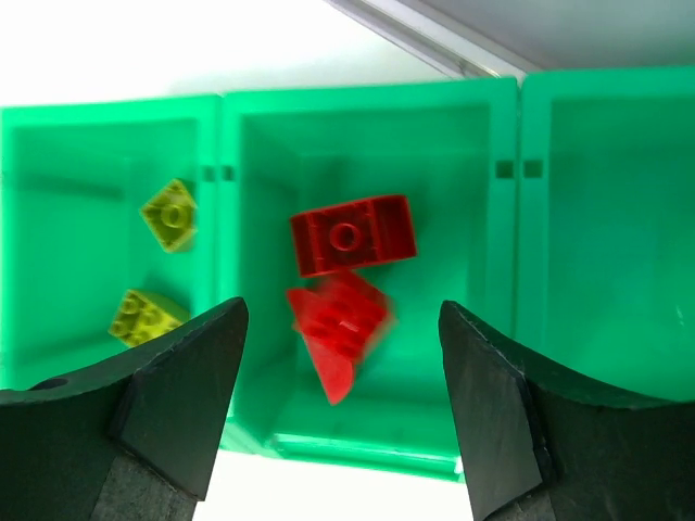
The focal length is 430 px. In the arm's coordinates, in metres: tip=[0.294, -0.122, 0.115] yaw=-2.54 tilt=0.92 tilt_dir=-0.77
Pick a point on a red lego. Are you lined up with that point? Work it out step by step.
Red lego: at (365, 232)
Spot straight below the gripper: (385, 296)
Offset right in the image ≈ -0.004 m
Offset up in the image ≈ 0.031 m
Image right, in the arm's axes = (cos(yaw), sin(yaw)) = (cos(-2.54), sin(-2.54)) = (-0.824, -0.566)
Image up, in the arm's axes = (-sin(yaw), cos(yaw)) = (0.566, -0.824)
Move = offset right × image right + offset up × image up = -0.004 × (-0.824, -0.566) + 0.031 × (0.566, -0.824) = (0.021, -0.023) m
Goal = tip + move = (0.294, -0.122) + (0.021, -0.023) = (0.315, -0.145) m
Length of the move = √(0.021² + (-0.023)²) = 0.031 m
Lined up (within 0.02 m)? 0.031 ≥ 0.02, so no
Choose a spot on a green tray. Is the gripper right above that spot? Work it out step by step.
Green tray: at (436, 143)
Spot straight below the gripper: (385, 296)
Offset right in the image ≈ 0.028 m
Offset up in the image ≈ 0.076 m
Image right, in the arm's axes = (cos(yaw), sin(yaw)) = (cos(-2.54), sin(-2.54)) = (-0.824, -0.566)
Image up, in the arm's axes = (-sin(yaw), cos(yaw)) = (0.566, -0.824)
Move = offset right × image right + offset up × image up = 0.028 × (-0.824, -0.566) + 0.076 × (0.566, -0.824) = (0.020, -0.078) m
Goal = tip + move = (0.294, -0.122) + (0.020, -0.078) = (0.314, -0.200) m
Length of the move = √(0.020² + (-0.078)²) = 0.081 m
Lined up (within 0.02 m)? 0.081 ≥ 0.02, so no
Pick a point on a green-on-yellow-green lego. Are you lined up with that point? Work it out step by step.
Green-on-yellow-green lego: at (148, 315)
Spot straight below the gripper: (385, 296)
Offset right in the image ≈ -0.141 m
Offset up in the image ≈ -0.013 m
Image right, in the arm's axes = (cos(yaw), sin(yaw)) = (cos(-2.54), sin(-2.54)) = (-0.824, -0.566)
Image up, in the arm's axes = (-sin(yaw), cos(yaw)) = (0.566, -0.824)
Move = offset right × image right + offset up × image up = -0.141 × (-0.824, -0.566) + (-0.013) × (0.566, -0.824) = (0.109, 0.091) m
Goal = tip + move = (0.294, -0.122) + (0.109, 0.091) = (0.403, -0.031) m
Length of the move = √(0.109² + 0.091²) = 0.142 m
Lined up (within 0.02 m)? 0.142 ≥ 0.02, so no
